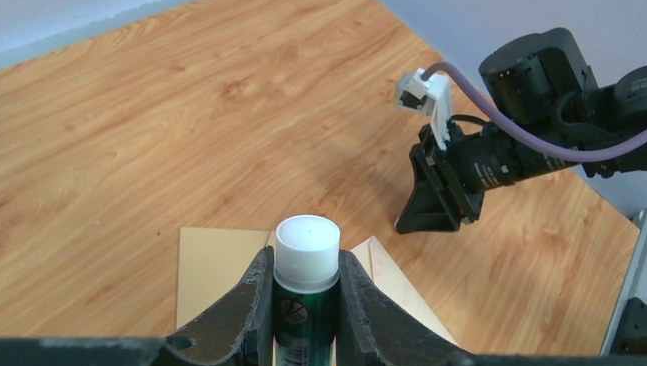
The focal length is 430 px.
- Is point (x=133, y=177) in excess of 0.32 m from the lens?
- yes
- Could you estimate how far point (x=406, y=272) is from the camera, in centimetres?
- 49.4 cm
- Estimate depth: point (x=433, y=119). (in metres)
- 0.416 m
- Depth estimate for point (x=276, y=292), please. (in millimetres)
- 119 mm
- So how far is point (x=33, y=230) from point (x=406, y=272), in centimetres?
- 37.9 cm
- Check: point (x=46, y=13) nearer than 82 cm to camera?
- yes
